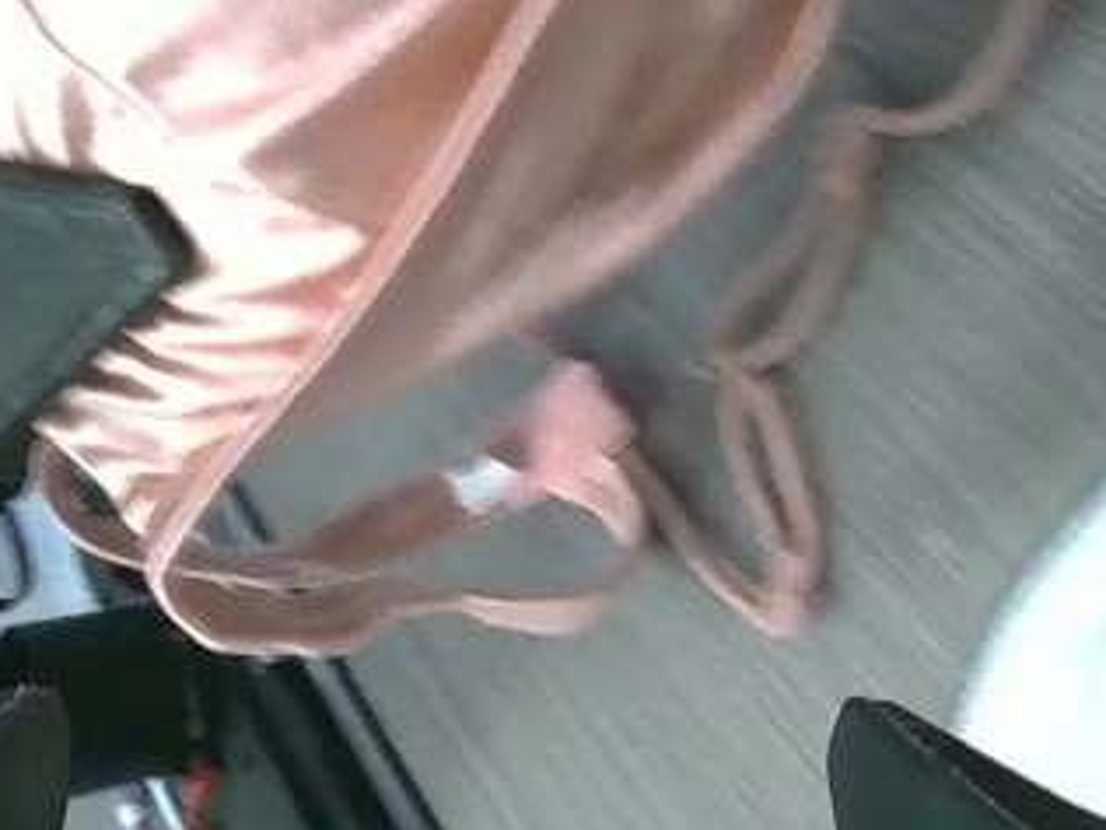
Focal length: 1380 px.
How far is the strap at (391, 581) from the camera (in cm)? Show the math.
Actual size: about 8.9 cm
Edge pixels: (242, 653), (627, 470)
Size in pixels = sqrt((627 - 242)^2 + (653 - 470)^2) = 426 px
Distance = focal length * actual size / size in pixels = 1380 * 8.9 / 426 = 28.8 cm
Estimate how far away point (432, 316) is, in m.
0.179
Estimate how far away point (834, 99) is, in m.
0.242
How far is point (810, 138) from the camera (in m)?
0.248
